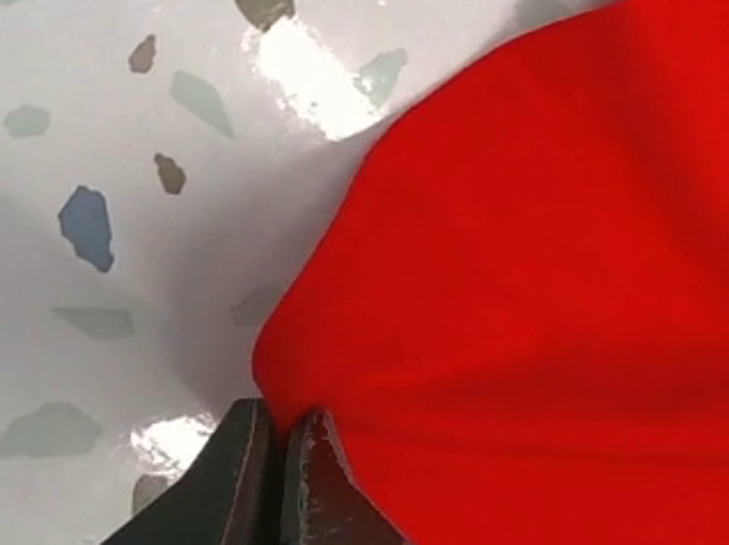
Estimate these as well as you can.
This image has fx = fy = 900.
In the depth comparison of point (97, 60) and point (698, 305), the closer one is point (97, 60).
From the viewpoint of this photo, the red hem at (296, 376) is 172 millimetres away.
The distance separating the red hem at (296, 376) and point (503, 374) is roughly 41 millimetres.
Looking at point (503, 374) and point (21, 69), the camera sits closer to point (21, 69).
The camera sees point (367, 296) at a depth of 174 millimetres.
The straight-line distance between point (377, 175) and point (271, 278) is 29 millimetres.
Measured from the camera, point (377, 175) is 173 millimetres away.
